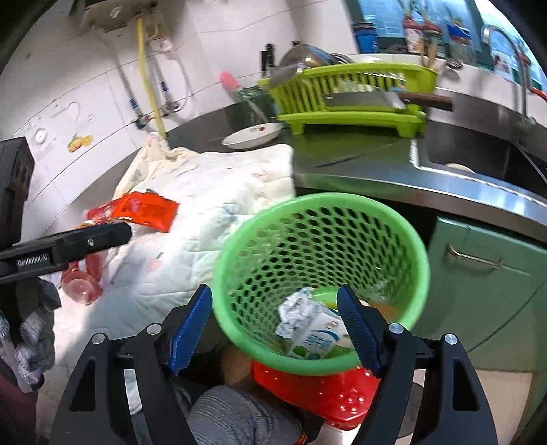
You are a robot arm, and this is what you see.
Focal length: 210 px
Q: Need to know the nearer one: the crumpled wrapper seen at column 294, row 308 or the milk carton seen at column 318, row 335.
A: The milk carton
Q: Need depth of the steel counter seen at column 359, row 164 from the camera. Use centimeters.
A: 32.9 centimeters
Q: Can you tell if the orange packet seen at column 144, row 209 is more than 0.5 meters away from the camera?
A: No
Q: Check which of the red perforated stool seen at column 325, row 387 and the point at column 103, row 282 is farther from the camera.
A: The red perforated stool seen at column 325, row 387
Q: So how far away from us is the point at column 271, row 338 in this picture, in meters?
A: 0.333 meters
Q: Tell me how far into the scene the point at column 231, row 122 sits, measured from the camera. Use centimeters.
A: 71.1 centimeters
